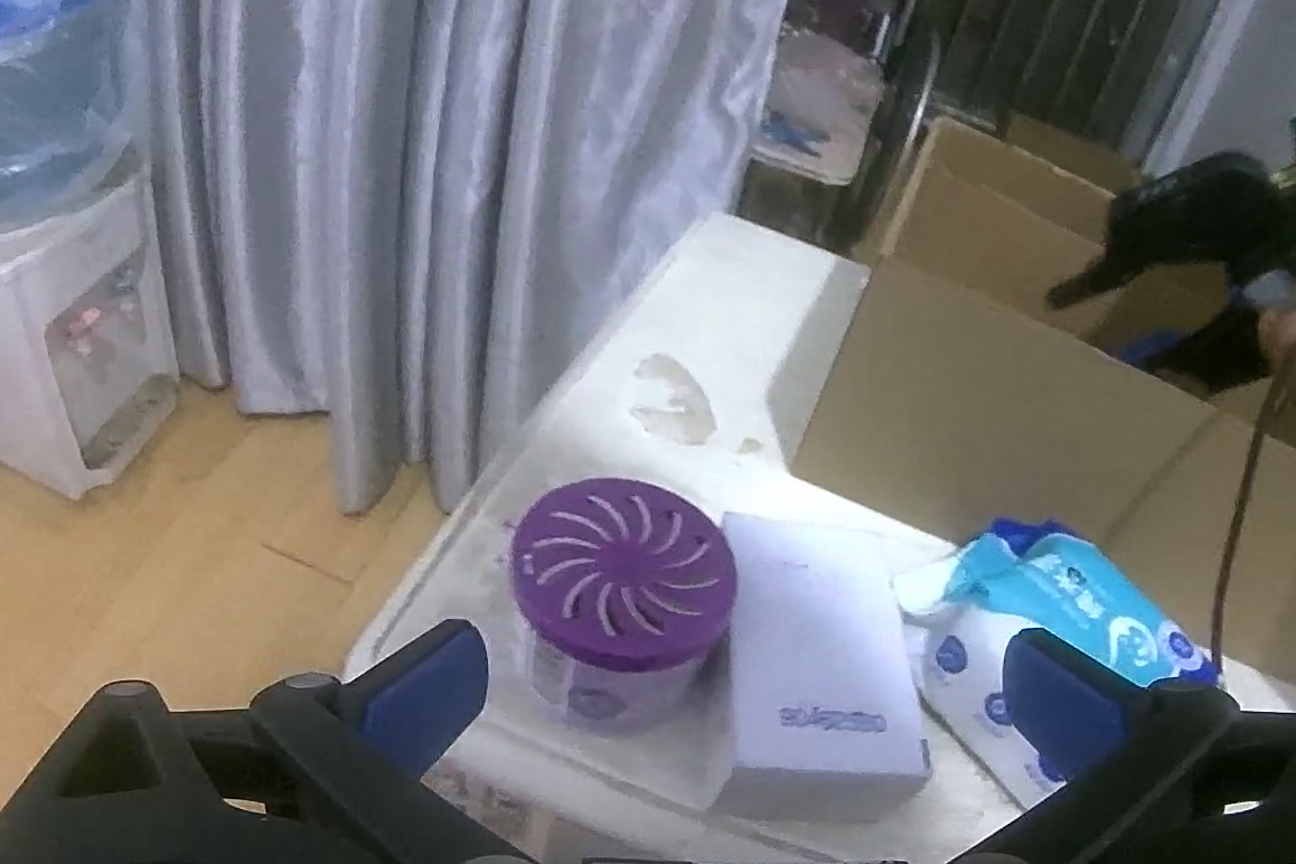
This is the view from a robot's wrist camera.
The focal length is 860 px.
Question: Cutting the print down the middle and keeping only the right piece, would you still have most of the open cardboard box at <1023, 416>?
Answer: yes

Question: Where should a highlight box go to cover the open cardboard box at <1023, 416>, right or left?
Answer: right

